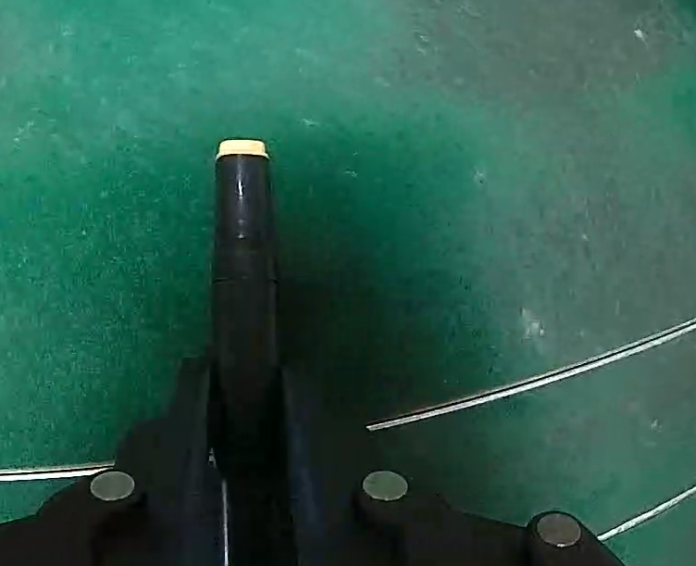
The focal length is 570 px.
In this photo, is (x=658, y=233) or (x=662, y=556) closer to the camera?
(x=662, y=556)

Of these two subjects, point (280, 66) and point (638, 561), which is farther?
point (280, 66)

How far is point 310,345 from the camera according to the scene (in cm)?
13.3

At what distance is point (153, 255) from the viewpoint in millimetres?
135

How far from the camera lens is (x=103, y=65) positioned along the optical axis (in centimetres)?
15.1

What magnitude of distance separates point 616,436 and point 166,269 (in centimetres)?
12.4

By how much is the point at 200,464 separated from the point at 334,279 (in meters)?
0.06

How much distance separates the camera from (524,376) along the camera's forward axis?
0.14 m

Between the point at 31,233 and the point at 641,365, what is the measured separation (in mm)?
168

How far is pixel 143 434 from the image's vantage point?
0.301 feet

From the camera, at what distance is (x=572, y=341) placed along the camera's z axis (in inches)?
5.53

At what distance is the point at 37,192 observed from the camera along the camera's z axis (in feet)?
0.45

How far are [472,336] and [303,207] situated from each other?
0.05 metres

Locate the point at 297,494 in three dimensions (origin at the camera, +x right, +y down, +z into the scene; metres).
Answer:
(-0.007, 0.033, 0.085)

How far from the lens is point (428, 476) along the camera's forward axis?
126mm

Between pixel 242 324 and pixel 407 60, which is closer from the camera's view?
pixel 242 324

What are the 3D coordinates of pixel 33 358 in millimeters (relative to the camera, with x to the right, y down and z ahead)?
(-76, 20, 123)
